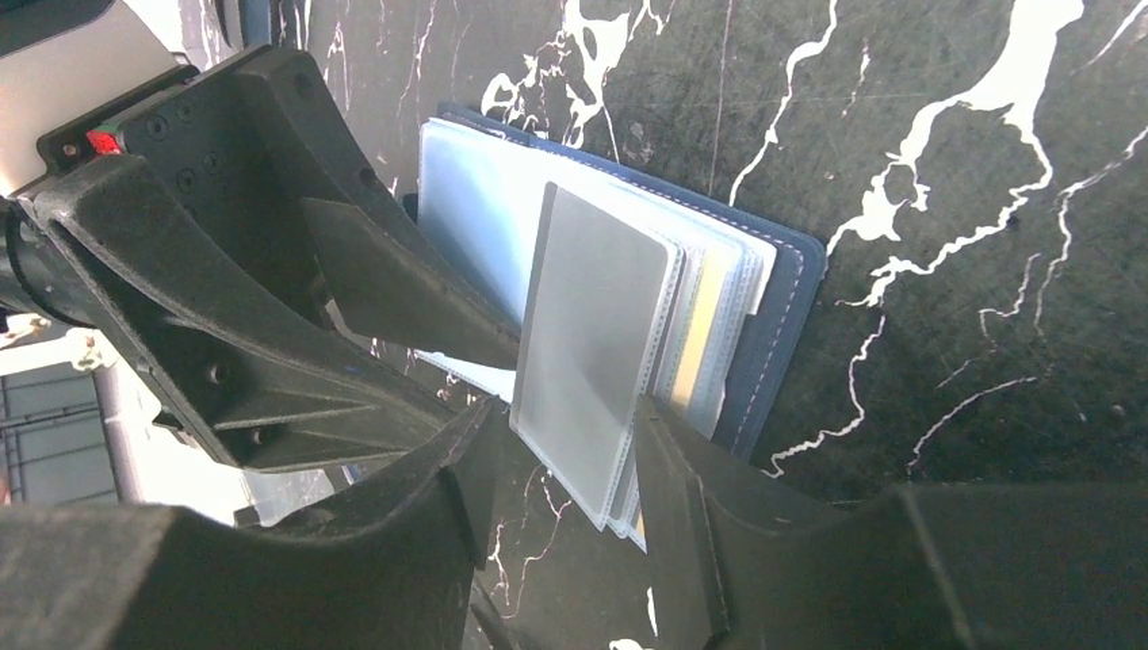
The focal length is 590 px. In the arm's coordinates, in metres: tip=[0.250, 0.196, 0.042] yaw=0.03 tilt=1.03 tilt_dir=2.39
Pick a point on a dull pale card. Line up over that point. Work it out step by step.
Dull pale card: pixel (589, 332)
Where the gripper would land: (611, 392)
Gap right in the image: about -0.009 m
Gap up in the image: about 0.015 m
Image right, in the arm's axes = (cos(yaw), sin(yaw)) = (cos(0.03), sin(0.03)) = (1.000, 0.030)
Image up, in the arm's axes = (-sin(yaw), cos(yaw)) = (-0.030, 1.000)
Move = gap right * image right + gap up * image up = -0.009 * (1.000, 0.030) + 0.015 * (-0.030, 1.000) = (-0.009, 0.015) m
Target = tip + move = (0.250, 0.196) + (-0.009, 0.015) = (0.241, 0.211) m
Length of the move = sqrt((-0.009)^2 + 0.015^2) = 0.017 m
Lined up before the move (within 0.02 m)? 0.017 < 0.02, so yes
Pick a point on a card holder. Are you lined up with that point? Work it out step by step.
Card holder: pixel (785, 278)
Where the gripper would land: (611, 392)
Gap right in the image: about 0.043 m
Gap up in the image: about 0.034 m
Image right, in the arm's axes = (cos(yaw), sin(yaw)) = (cos(0.03), sin(0.03)) = (1.000, 0.030)
Image up, in the arm's axes = (-sin(yaw), cos(yaw)) = (-0.030, 1.000)
Move = gap right * image right + gap up * image up = 0.043 * (1.000, 0.030) + 0.034 * (-0.030, 1.000) = (0.042, 0.035) m
Target = tip + move = (0.250, 0.196) + (0.042, 0.035) = (0.292, 0.231) m
Length of the move = sqrt(0.042^2 + 0.035^2) = 0.055 m
Lined up (within 0.02 m)? 0.055 >= 0.02, so no
